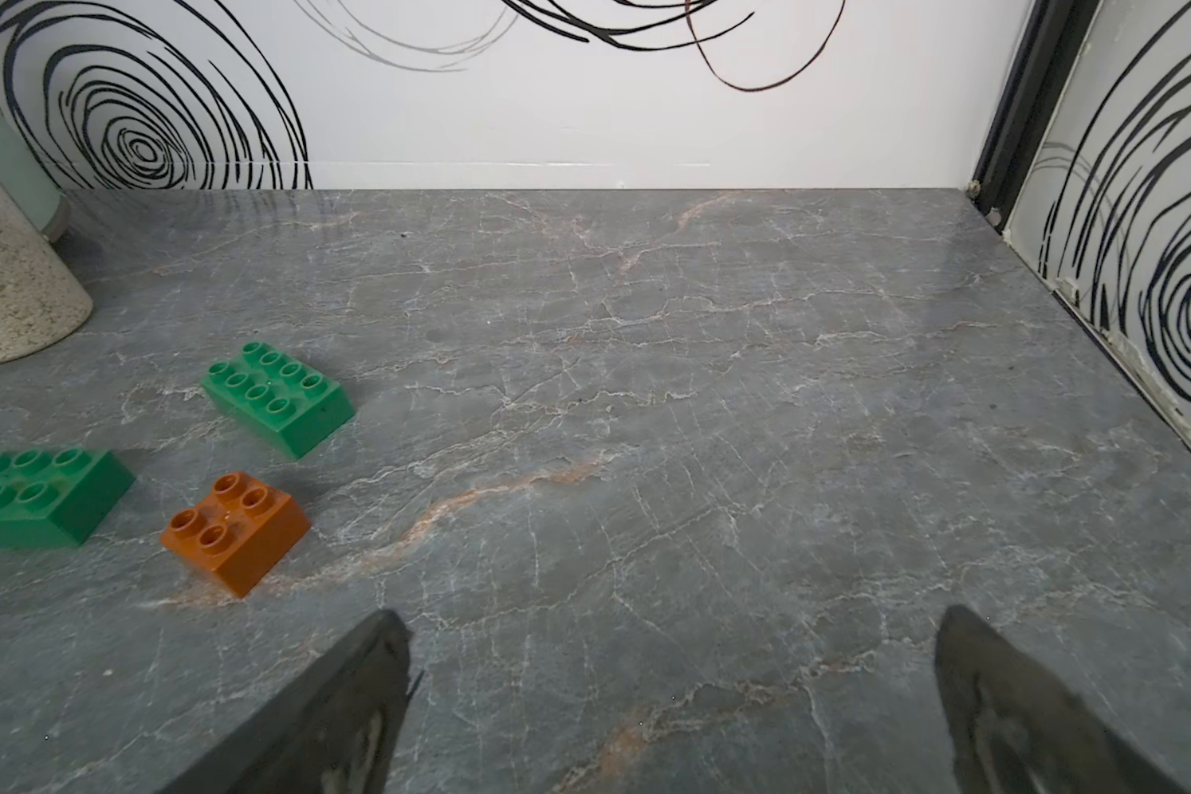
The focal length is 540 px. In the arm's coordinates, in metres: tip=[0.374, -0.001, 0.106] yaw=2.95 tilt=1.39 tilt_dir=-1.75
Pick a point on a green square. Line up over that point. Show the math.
Green square: pixel (265, 387)
Where the gripper would land: below the picture
Offset right in the picture: about -0.192 m
Offset up in the picture: about 0.134 m
Picture right, in the arm's axes = (cos(yaw), sin(yaw)) = (cos(2.95), sin(2.95)) = (-0.982, 0.190)
Picture up, in the arm's axes = (-sin(yaw), cos(yaw)) = (-0.190, -0.982)
Move = offset right * picture right + offset up * picture up = -0.192 * (-0.982, 0.190) + 0.134 * (-0.190, -0.982) = (0.163, -0.168) m
Goal = tip + move = (0.374, -0.001) + (0.163, -0.168) = (0.537, -0.169) m
Length of the move = sqrt(0.163^2 + (-0.168)^2) = 0.234 m
Lined up before moving (within 0.02 m)? 0.234 >= 0.02, so no
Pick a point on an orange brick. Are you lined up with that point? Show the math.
Orange brick: pixel (233, 537)
Where the gripper would land: below the picture
Offset right in the picture: about -0.165 m
Offset up in the picture: about 0.066 m
Picture right, in the arm's axes = (cos(yaw), sin(yaw)) = (cos(2.95), sin(2.95)) = (-0.982, 0.190)
Picture up, in the arm's axes = (-sin(yaw), cos(yaw)) = (-0.190, -0.982)
Move = offset right * picture right + offset up * picture up = -0.165 * (-0.982, 0.190) + 0.066 * (-0.190, -0.982) = (0.149, -0.096) m
Goal = tip + move = (0.374, -0.001) + (0.149, -0.096) = (0.523, -0.097) m
Length of the move = sqrt(0.149^2 + (-0.096)^2) = 0.177 m
Lined up (within 0.02 m)? 0.177 >= 0.02, so no
